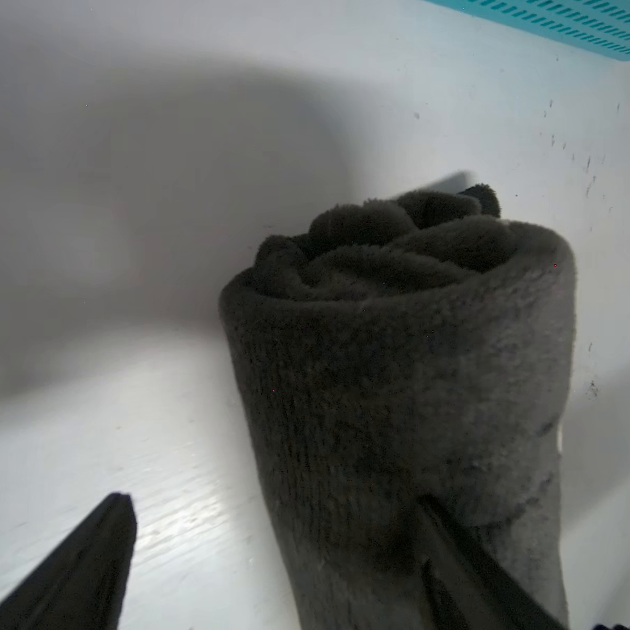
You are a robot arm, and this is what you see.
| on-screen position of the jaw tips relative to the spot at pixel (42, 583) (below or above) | above |
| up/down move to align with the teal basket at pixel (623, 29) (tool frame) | 13.9 centimeters up |
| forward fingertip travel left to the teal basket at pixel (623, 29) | 23.0 centimeters |
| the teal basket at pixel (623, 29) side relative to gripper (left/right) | right |
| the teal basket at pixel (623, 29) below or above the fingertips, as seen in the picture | above |
